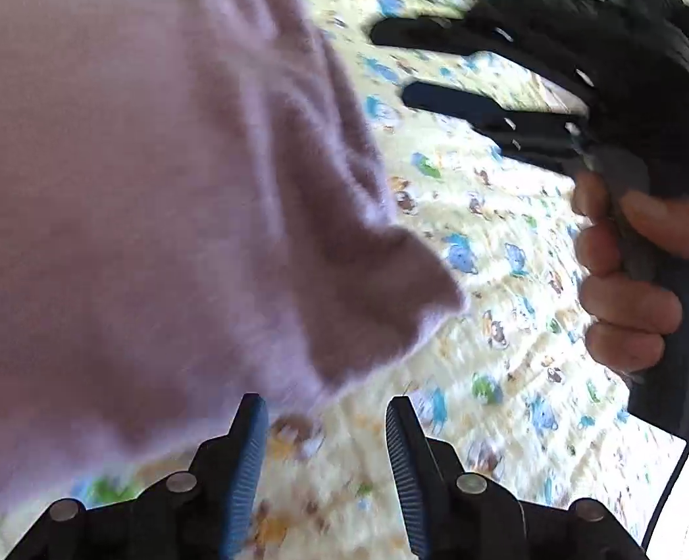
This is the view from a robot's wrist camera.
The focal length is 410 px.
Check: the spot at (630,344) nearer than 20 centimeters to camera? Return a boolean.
True

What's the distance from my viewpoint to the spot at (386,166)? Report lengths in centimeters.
About 31.2 centimeters from the camera.

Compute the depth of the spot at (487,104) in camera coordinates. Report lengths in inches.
8.3 inches, roughly.

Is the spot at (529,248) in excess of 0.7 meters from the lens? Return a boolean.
False

